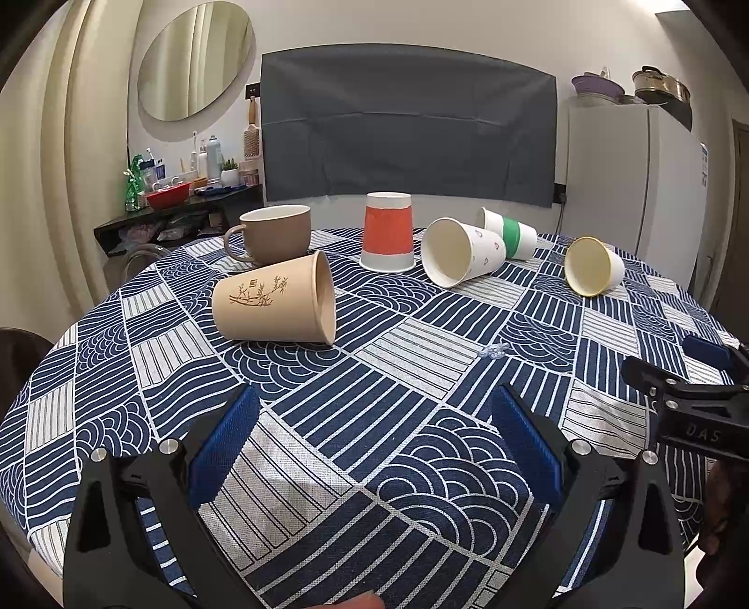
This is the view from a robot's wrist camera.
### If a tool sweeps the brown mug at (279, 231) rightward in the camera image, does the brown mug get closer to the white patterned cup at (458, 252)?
yes

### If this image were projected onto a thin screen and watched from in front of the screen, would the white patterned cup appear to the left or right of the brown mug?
right

